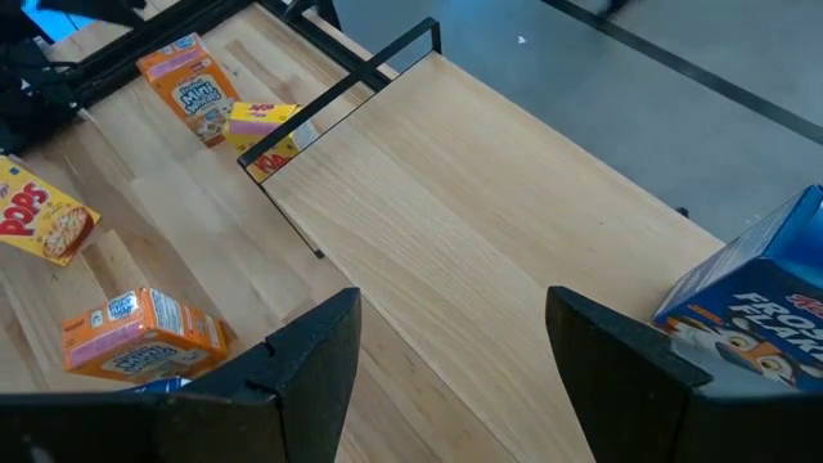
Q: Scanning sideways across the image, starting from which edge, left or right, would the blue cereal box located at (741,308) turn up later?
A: Left
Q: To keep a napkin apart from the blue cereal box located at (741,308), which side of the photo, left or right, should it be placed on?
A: Left
